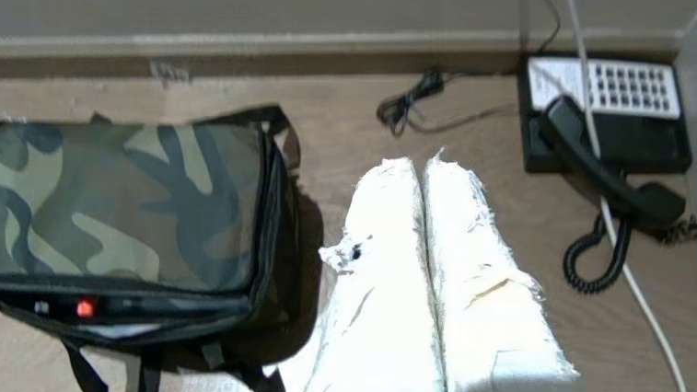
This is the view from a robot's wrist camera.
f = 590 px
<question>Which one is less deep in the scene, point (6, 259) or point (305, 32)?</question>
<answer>That would be point (6, 259).</answer>
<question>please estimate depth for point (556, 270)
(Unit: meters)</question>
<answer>I'd estimate 0.74 meters.</answer>
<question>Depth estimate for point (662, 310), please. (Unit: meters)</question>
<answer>About 0.72 meters from the camera.</answer>
